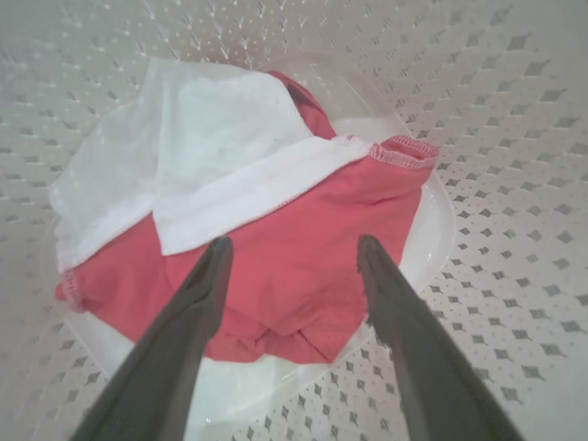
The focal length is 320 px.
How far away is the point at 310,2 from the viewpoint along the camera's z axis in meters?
0.134

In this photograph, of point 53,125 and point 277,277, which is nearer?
point 53,125

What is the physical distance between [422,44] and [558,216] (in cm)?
9.7

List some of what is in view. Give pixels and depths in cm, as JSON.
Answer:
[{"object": "clothing", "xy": [294, 269], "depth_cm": 18.6}]

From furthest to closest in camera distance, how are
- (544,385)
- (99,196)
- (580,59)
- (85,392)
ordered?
(85,392) > (99,196) > (544,385) > (580,59)

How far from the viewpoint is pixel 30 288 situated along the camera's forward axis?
0.181 m

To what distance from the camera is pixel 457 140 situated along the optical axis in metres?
0.160

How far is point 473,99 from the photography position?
0.447 feet

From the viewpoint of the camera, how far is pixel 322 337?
0.208 metres

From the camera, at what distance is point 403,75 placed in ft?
0.512

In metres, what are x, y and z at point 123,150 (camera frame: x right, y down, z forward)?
(-0.084, -0.035, 0.157)

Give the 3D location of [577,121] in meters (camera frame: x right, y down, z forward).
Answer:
(0.102, -0.036, 0.106)

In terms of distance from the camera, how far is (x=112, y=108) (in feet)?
0.470

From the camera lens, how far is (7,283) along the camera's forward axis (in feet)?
0.552

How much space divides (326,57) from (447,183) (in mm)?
102

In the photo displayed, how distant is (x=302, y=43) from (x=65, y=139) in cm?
12.1

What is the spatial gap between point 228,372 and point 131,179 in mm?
137
